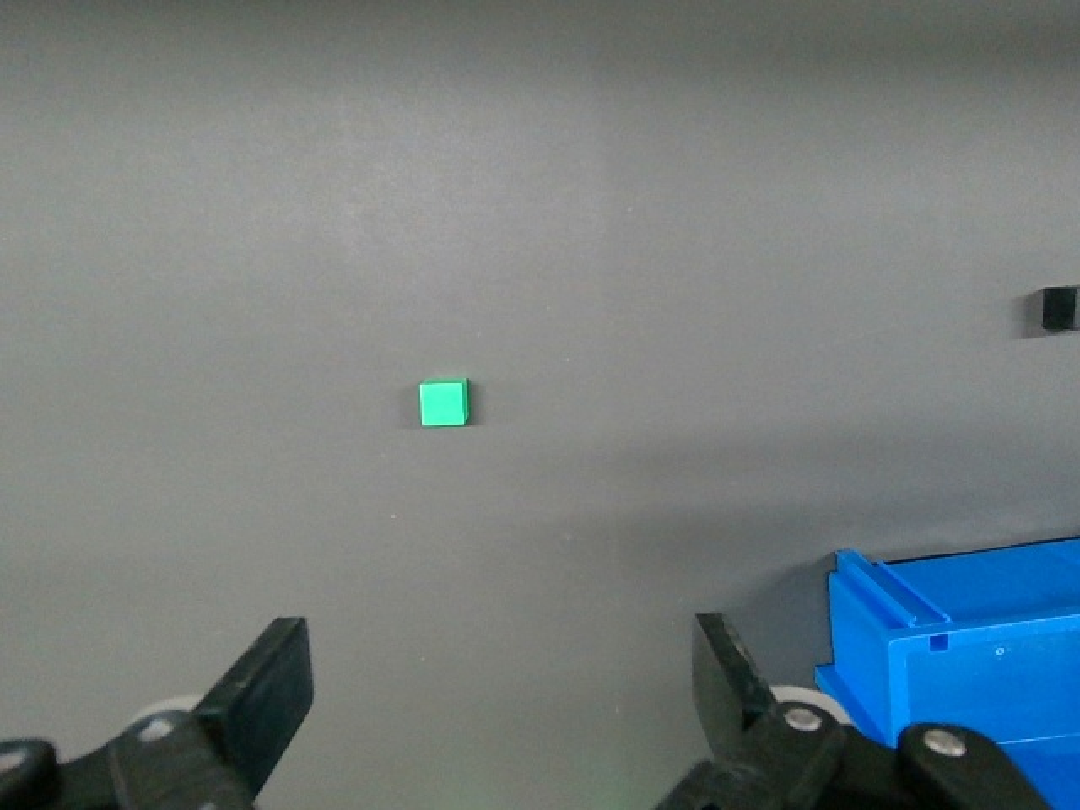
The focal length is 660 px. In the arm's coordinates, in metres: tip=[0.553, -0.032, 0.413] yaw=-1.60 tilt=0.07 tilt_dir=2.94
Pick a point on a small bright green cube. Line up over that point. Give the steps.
Small bright green cube: pixel (444, 397)
Going straight down, the gripper lands at: (539, 410)
Error right in the image: about -0.078 m
Error up in the image: about 0.018 m
Image right, in the arm's axes = (cos(yaw), sin(yaw)) = (cos(-1.60), sin(-1.60)) = (-0.029, -1.000)
Image up, in the arm's axes = (-sin(yaw), cos(yaw)) = (1.000, -0.029)
Move = error right * image right + error up * image up = -0.078 * (-0.029, -1.000) + 0.018 * (1.000, -0.029) = (0.020, 0.077) m
Goal = tip + move = (0.553, -0.032) + (0.020, 0.077) = (0.573, 0.045) m
Length of the move = sqrt(0.020^2 + 0.077^2) = 0.080 m
Lined up already (within 0.02 m)? 0.080 >= 0.02, so no
